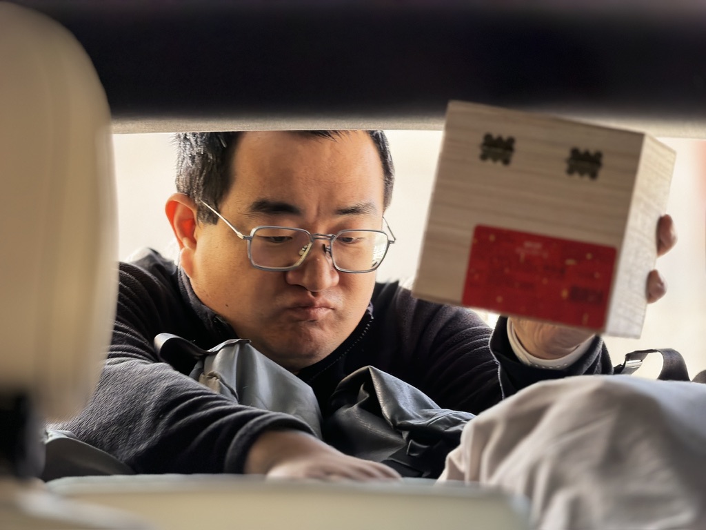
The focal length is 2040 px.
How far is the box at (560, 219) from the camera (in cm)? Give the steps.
Edge pixels: (428, 210), (657, 255)
Real size ≈ 18.6 cm
Apparent size = √((657 − 428)² + (255 − 210)²) = 233 px
Distance = focal length × real size / apparent size = 2040 × 18.6 / 233 = 162.8 cm
